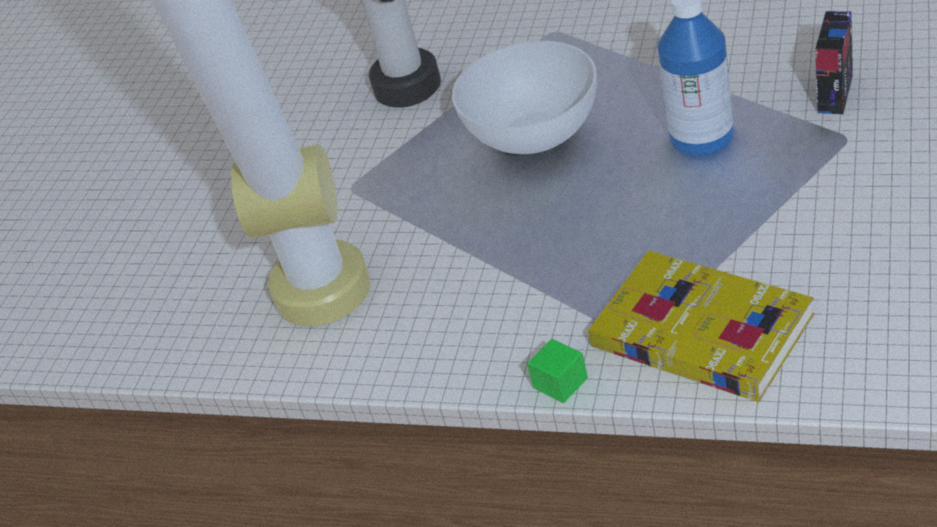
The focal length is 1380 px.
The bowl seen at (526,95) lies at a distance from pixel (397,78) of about 0.16 m.
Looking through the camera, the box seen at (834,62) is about 1.44 m away.
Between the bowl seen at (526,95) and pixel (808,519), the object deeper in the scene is pixel (808,519).
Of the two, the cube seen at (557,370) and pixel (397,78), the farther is pixel (397,78).
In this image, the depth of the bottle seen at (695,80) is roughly 1.42 m.
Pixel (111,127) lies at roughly 1.76 m from the camera.
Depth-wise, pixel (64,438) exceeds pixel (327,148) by 0.64 m.
